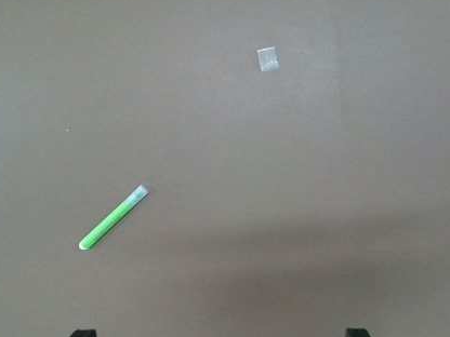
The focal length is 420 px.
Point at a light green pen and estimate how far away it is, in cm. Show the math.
Position in the image: (127, 206)
Opposite edges: (80, 248), (145, 188)
Span in the image = sqrt((145 - 80)^2 + (248 - 188)^2) = 88 px
Real span: about 13.4 cm
Distance from the camera = focal length * real span / span in the image = 420 * 13.4 / 88 = 64.0 cm
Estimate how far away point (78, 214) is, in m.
0.617
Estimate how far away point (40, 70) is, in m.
0.599
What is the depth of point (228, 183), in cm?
59.0
